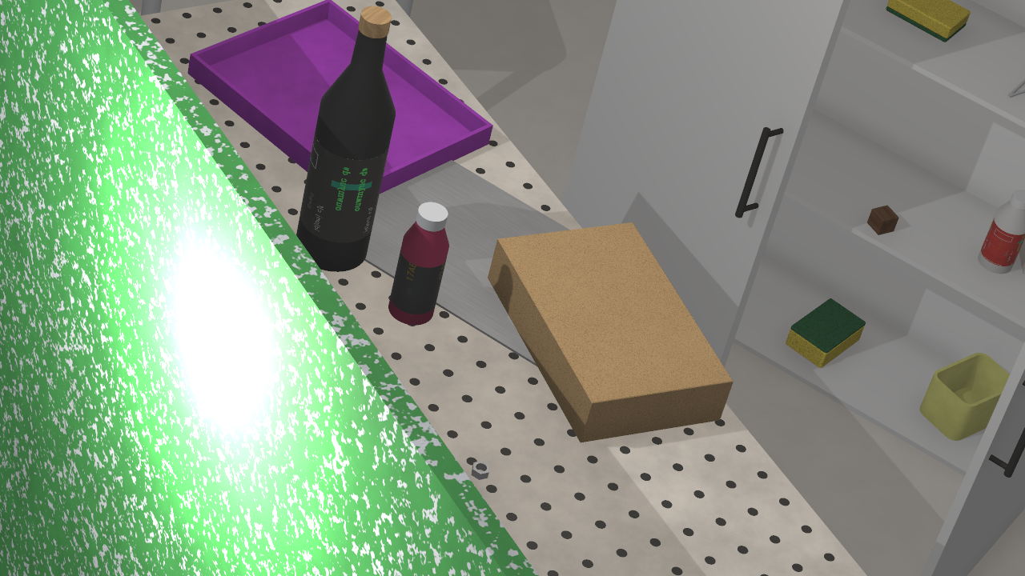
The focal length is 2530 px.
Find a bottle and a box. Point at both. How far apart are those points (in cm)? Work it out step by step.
Bottle: at (420, 266), depth ≈ 253.7 cm
Box: at (608, 331), depth ≈ 255.0 cm
Gap in the image plane ≈ 20.0 cm
Depth gap = 255.0 - 253.7 = 1.3 cm
Straight-line distance = sqrt(gap in the image plane^2 + depth gap^2) = sqrt(20.0^2 + 1.3^2) = 20.0 cm
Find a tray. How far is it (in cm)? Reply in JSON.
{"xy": [302, 68], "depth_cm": 287.2}
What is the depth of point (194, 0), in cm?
436.2
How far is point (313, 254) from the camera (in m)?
2.613
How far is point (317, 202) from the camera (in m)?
2.572
